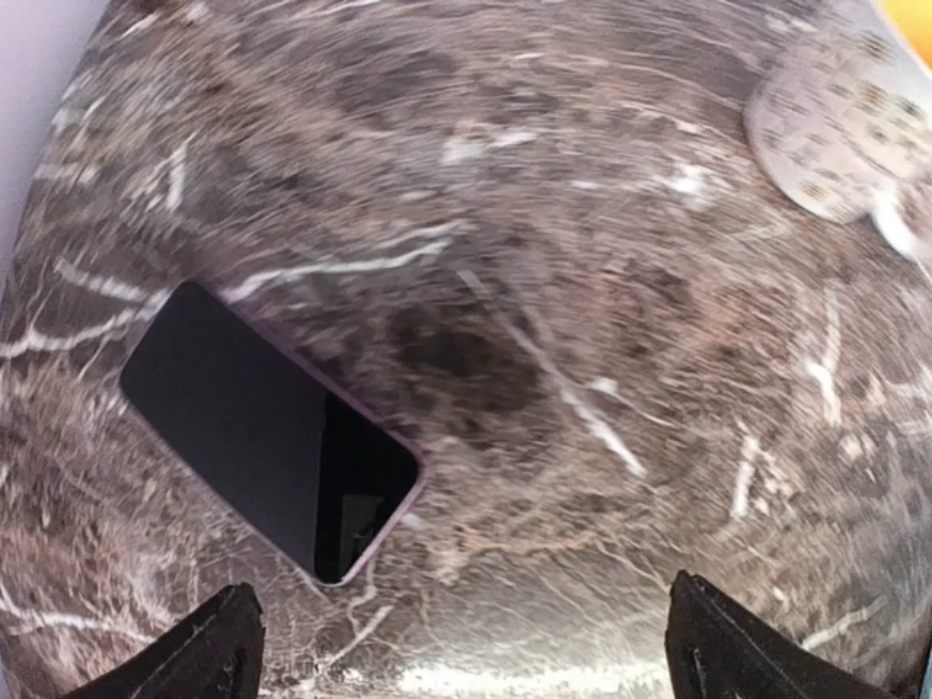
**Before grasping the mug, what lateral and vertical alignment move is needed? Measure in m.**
Right by 0.159 metres / up by 0.118 metres

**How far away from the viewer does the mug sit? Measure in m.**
Approximately 0.150 metres

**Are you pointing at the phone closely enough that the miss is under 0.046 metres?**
No

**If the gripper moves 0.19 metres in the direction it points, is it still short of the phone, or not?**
No

